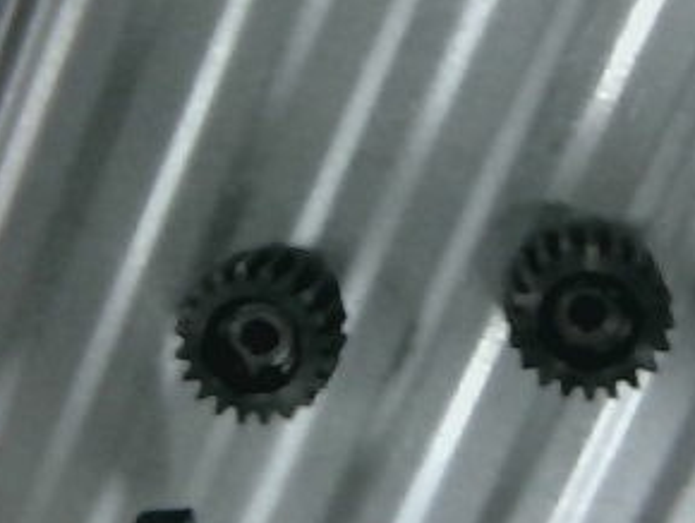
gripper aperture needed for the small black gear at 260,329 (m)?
0.021 metres
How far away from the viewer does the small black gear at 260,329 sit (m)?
0.148 metres
